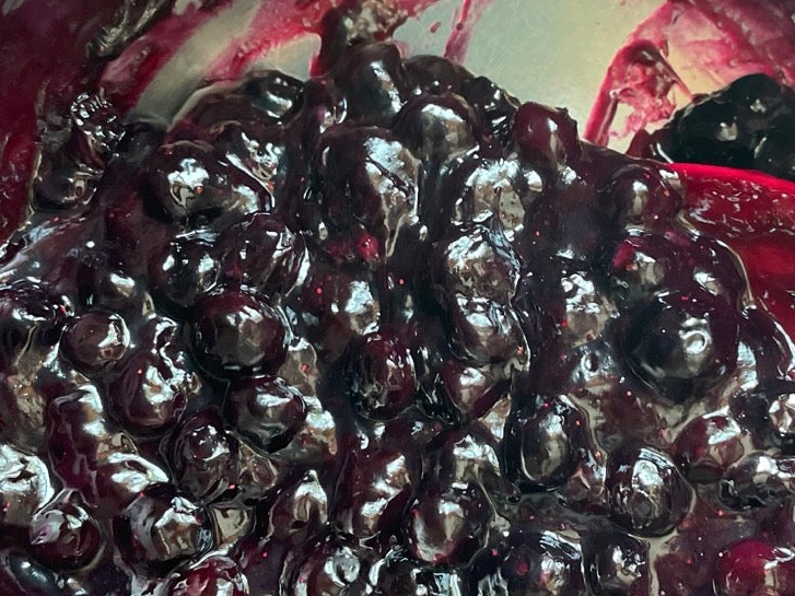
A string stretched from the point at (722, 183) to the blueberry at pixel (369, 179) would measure 1.8 inches.
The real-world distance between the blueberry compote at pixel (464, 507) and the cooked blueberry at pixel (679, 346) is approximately 1.3 inches.
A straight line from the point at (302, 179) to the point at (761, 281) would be 2.3 inches long.
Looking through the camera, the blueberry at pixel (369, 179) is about 8.4 inches away.
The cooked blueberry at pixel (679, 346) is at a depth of 8.3 inches.
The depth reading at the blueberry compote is 8.3 inches.
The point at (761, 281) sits 9.0 inches from the camera.
